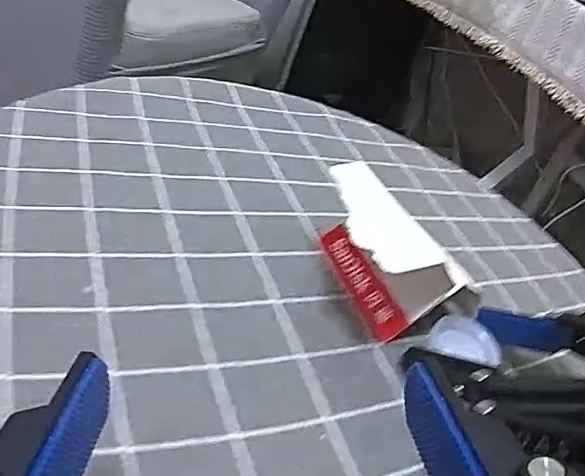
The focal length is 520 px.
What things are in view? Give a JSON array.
["small red and white box", "grey surface with white grid lines", "grey padded seat", "fringed cloth", "blue and black gripper fingers"]
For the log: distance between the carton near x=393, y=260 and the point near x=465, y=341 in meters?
~0.075 m
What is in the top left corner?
It is part of a grey padded seat.
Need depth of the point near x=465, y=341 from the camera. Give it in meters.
~0.253 m
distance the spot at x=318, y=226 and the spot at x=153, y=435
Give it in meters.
~0.168 m
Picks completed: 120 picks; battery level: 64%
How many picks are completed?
120 picks have been completed.
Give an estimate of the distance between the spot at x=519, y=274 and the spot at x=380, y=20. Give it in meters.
~1.452 m
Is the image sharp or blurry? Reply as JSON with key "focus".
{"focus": "blurry"}
